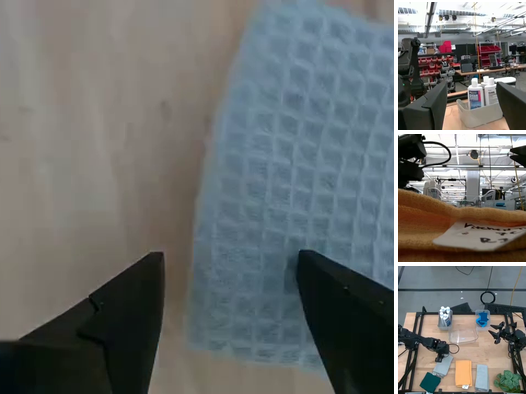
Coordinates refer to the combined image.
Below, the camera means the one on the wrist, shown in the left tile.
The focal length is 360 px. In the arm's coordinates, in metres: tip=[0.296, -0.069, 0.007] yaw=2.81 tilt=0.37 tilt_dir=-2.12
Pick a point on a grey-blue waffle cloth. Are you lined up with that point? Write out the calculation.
Grey-blue waffle cloth: at (358, 209)
Spot straight below the gripper: (229, 262)
Gap right in the picture ≈ 0.041 m
Gap up in the picture ≈ 0.016 m
Picture right, in the arm's axes = (cos(yaw), sin(yaw)) = (cos(2.81), sin(2.81)) = (-0.946, 0.326)
Picture up, in the arm's axes = (-sin(yaw), cos(yaw)) = (-0.326, -0.946)
Move = gap right × picture right + gap up × picture up = 0.041 × (-0.946, 0.326) + 0.016 × (-0.326, -0.946) = (-0.044, -0.002) m
Target = tip + move = (0.296, -0.069) + (-0.044, -0.002) = (0.252, -0.071) m
Length of the move = √((-0.044)² + (-0.002)²) = 0.044 m
Lined up (within 0.02 m)? 0.044 ≥ 0.02, so no
